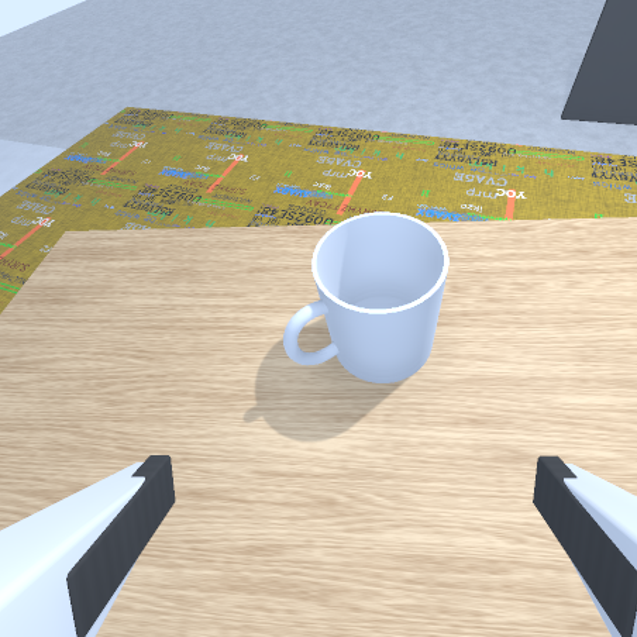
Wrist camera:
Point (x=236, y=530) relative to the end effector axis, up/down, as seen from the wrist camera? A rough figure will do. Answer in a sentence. In the wrist view, the vertical jog that puts the tool tip in line with point (x=236, y=530) is 0.14 m down.
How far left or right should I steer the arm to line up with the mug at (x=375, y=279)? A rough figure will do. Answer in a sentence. The side offset from the fingertips to the mug at (x=375, y=279) works out to 0.02 m to the right.
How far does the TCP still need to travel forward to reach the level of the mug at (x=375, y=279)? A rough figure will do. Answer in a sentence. Only counting the approach direction, the mug at (x=375, y=279) is forward of the fingertip plane by 0.24 m.
